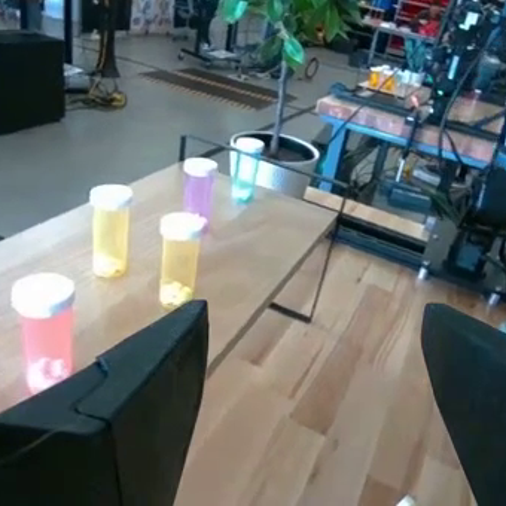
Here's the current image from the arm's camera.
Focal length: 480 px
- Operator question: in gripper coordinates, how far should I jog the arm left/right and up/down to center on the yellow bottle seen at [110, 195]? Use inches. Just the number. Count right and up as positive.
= -4.9, -1.0
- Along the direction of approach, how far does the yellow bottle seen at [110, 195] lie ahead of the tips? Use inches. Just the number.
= 8.5
